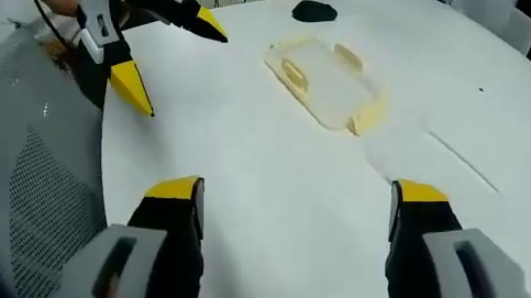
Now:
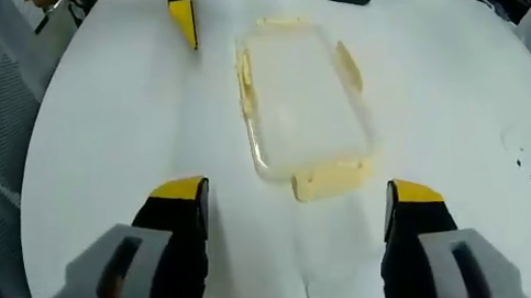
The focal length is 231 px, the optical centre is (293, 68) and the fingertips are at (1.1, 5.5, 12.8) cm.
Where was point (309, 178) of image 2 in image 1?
[358, 118]
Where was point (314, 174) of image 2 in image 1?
[360, 115]
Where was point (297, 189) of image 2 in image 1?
[355, 127]
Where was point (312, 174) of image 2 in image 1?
[359, 115]
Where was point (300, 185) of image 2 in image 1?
[356, 124]
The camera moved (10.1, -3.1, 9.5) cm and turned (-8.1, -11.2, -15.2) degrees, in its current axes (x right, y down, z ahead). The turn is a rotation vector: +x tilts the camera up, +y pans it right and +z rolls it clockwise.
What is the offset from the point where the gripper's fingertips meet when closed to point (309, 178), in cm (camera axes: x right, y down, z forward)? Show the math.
Match in image 1: (358, 118)
Lens distortion: small
Without the rotation = (358, 118) rotated by (8.1, 11.2, 15.2) degrees = (395, 109)
Parallax in x = 395 − 309 = 86 px
Pixels from centre = 395 − 293 = 102 px
Depth = (focal length × move right − pixels from centre × move ahead) / parallax = (231 × 10.1 − 102 × 9.5) / 86 = (2333.1 − 969) / 86 = 1364.1 / 86 = 15.9 cm
Right of the camera ≈ 1.2 cm
Down from the camera ≈ 8.3 cm
From the fingertips = (right, down, depth) − fingertips = (1.2, 8.3, 15.9) − (1.1, 5.5, 12.8) = (0.1, 2.8, 3.1) cm
Would the fingertips close on that exact spot? no
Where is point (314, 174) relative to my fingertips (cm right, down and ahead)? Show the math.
Match in image 1: (360, 115)
Lens distortion: small
Without the rotation = (360, 115) rotated by (8.1, 11.2, 15.2) degrees = (398, 107)
Parallax in x = 398 − 314 = 84 px
Pixels from centre = 398 − 293 = 105 px
Depth = (focal length × move right − pixels from centre × move ahead) / parallax = (231 × 10.1 − 105 × 9.5) / 84 = (2333.1 − 997.5) / 84 = 1335.6 / 84 = 15.9 cm
Right of the camera ≈ 1.6 cm
Down from the camera ≈ 7.8 cm
From the fingertips = (right, down, depth) − fingertips = (1.6, 7.8, 15.9) − (1.1, 5.5, 12.8) = (0.5, 2.3, 3.1) cm
Would the fingertips close on that exact spot? no
